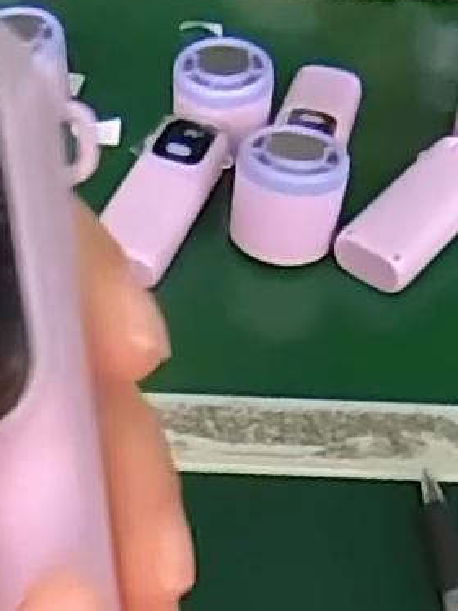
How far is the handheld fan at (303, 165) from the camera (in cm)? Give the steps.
Endpoints: (311, 64), (279, 266)
Actual size ≈ 11.6 cm
Size in pixels = √((311 - 279)² + (266 - 64)²) = 205 px
Focal length ≈ 1020 px
Depth = focal length · actual size / size in pixels = 1020 · 11.6 / 205 = 57.7 cm
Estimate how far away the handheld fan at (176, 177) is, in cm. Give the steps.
Endpoints: (253, 43), (140, 280)
Actual size ≈ 14.2 cm
Size in pixels = √((253 - 140)² + (280 - 43)²) = 263 px
Depth = focal length · actual size / size in pixels = 1020 · 14.2 / 263 = 55.1 cm
